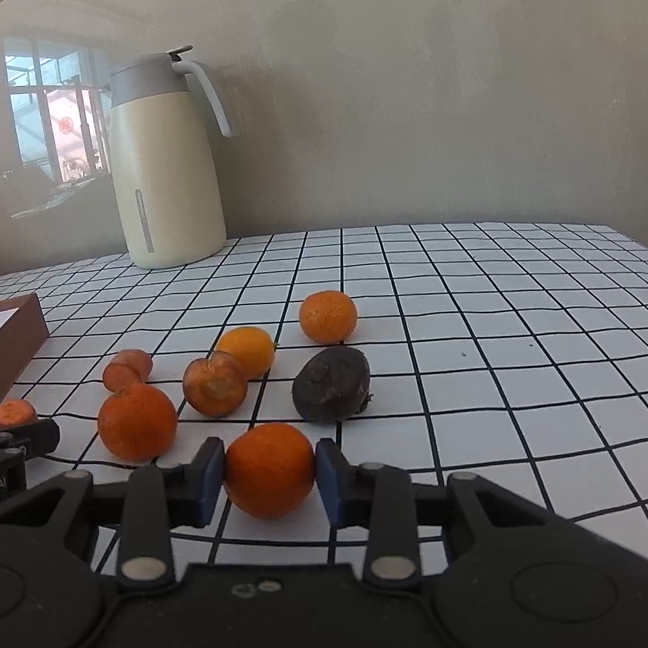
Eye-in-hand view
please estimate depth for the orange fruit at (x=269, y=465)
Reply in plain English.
The camera is 5.0 in from the orange fruit at (x=269, y=465).
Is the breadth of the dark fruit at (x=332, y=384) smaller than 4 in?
Yep.
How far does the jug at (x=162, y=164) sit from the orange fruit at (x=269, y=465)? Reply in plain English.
Roughly 16.9 in.
